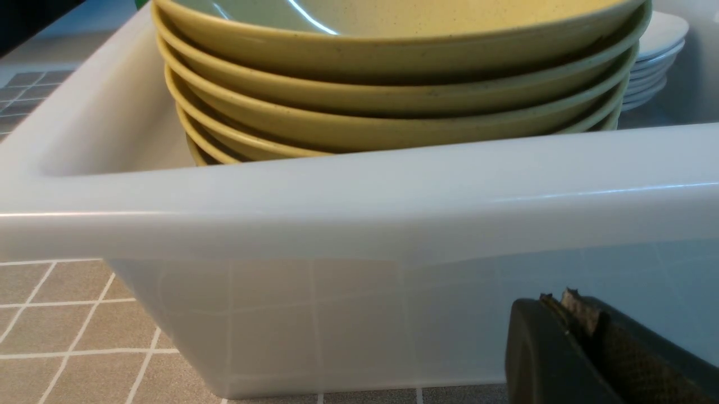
Tell me the distance between the yellow bowls at (394, 95) and the white box at (359, 202). (in metres)
Answer: 0.050 meters
From the camera, how far is the yellow bowls at (394, 95) (metres)?
Answer: 0.166 meters
distance from camera to the white box at (359, 202) (metres)?
Answer: 0.134 meters
Depth estimate for pixel (704, 175), please. (in metres)
Answer: 0.129 meters
What depth would a depth sensor at the camera report for pixel (525, 104) (metres)?
Answer: 0.173 meters
Is it pixel (158, 67) or pixel (263, 331) that's farther from the camera?
Answer: Pixel (158, 67)
How much distance separates the camera from pixel (191, 329) (metres)?
Answer: 0.205 meters
In this image, which is closer: pixel (297, 76) or pixel (420, 23)?
Answer: Pixel (297, 76)
